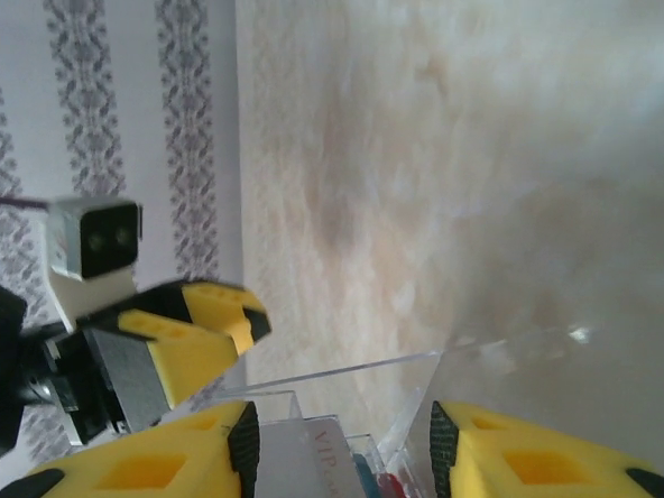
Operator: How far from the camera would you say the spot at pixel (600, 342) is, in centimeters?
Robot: It's 11.8 centimeters away.
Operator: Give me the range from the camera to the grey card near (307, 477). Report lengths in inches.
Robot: The camera is 6.4 inches from the grey card near (307, 477).
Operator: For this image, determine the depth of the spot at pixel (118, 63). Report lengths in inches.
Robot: Its depth is about 24.3 inches.
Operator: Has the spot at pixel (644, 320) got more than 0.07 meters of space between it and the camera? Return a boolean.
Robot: true
